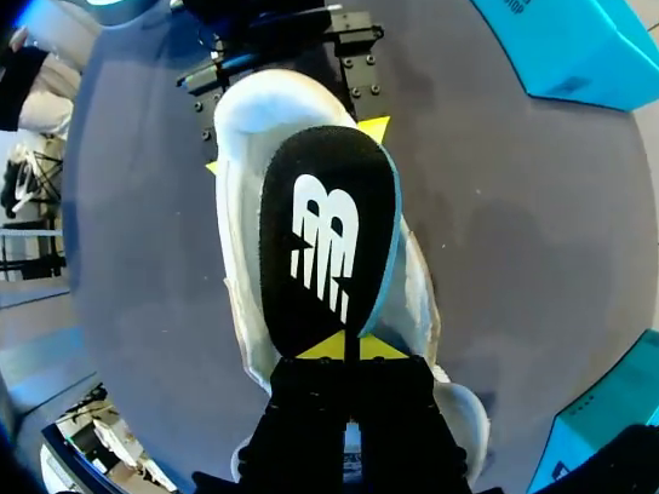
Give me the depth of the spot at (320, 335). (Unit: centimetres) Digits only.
10.8
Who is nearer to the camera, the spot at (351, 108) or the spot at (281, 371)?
spot at (281, 371)
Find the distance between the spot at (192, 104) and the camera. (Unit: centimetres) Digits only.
19.8
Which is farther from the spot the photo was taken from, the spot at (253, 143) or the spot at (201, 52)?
spot at (201, 52)
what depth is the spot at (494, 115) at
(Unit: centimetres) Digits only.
17.5
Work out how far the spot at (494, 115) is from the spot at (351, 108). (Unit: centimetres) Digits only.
14.7
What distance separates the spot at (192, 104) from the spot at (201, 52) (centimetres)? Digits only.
7.3
